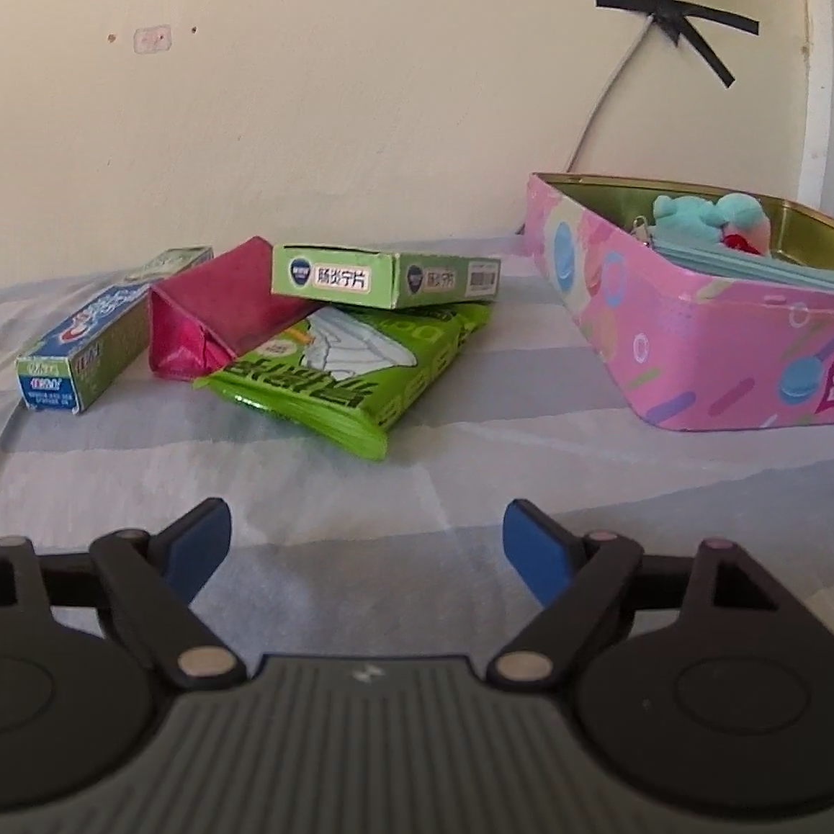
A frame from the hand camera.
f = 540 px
To reach the open pink biscuit tin at column 738, row 351, the magenta pouch at column 212, row 316 would have to move horizontally in the image, toward the right.
To get the toothpaste box at column 89, row 345 to the position of the green packet at column 348, row 372, move it in camera terms 0.125 m right, 0.014 m down and 0.026 m back.
Horizontal move in the image needed to bring the green medicine box at column 385, row 275 to the magenta pouch at column 212, row 316: left.
